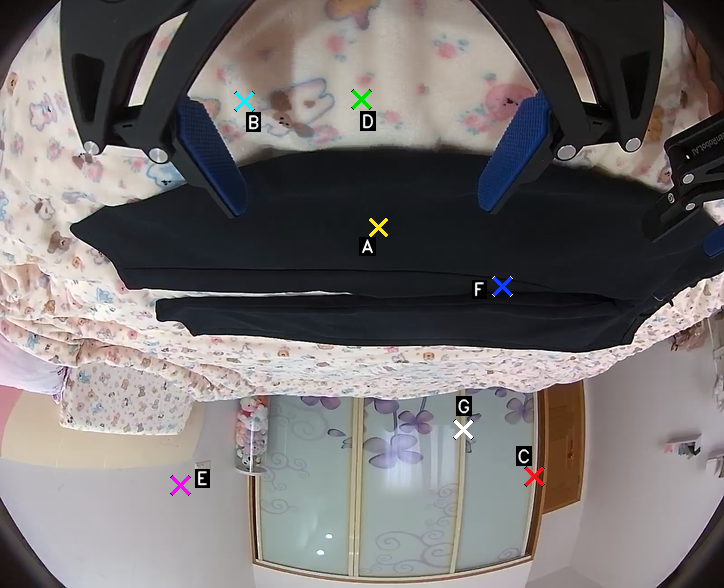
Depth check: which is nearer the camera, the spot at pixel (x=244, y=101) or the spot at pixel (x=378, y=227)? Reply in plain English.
Comparing the spot at pixel (x=244, y=101) and the spot at pixel (x=378, y=227), the smaller distance from the camera belongs to the spot at pixel (x=244, y=101).

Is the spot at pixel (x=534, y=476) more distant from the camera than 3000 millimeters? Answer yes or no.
no

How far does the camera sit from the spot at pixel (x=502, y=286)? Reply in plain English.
Looking through the camera, the spot at pixel (x=502, y=286) is about 282 millimeters away.

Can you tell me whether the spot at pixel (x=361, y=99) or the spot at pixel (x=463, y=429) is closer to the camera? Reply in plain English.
Looking at the spot at pixel (x=361, y=99) and the spot at pixel (x=463, y=429), what sits nearer the lens is the spot at pixel (x=361, y=99).

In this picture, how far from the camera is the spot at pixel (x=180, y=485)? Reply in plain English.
In this image, the depth of the spot at pixel (x=180, y=485) is roughly 1075 millimeters.

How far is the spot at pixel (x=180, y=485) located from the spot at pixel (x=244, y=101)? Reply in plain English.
The distance of the spot at pixel (x=180, y=485) from the spot at pixel (x=244, y=101) is about 1848 millimeters.

